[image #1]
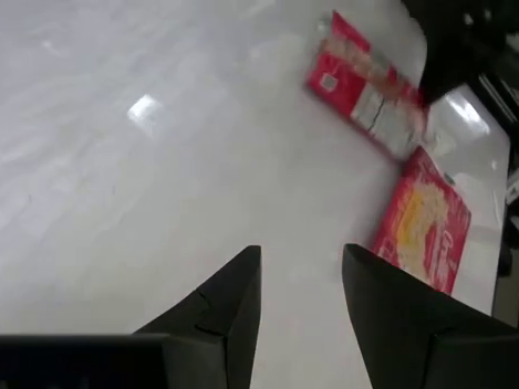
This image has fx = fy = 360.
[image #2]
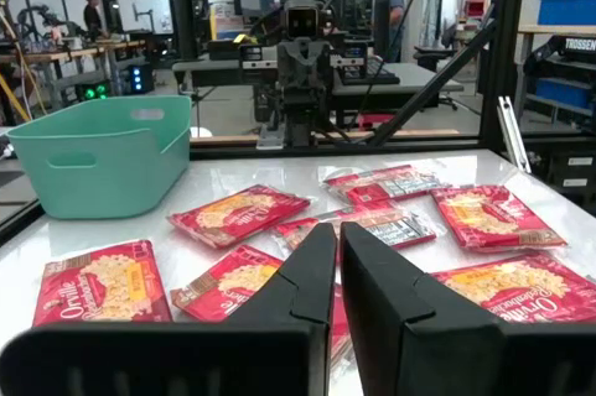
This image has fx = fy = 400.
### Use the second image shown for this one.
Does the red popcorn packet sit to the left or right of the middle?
left

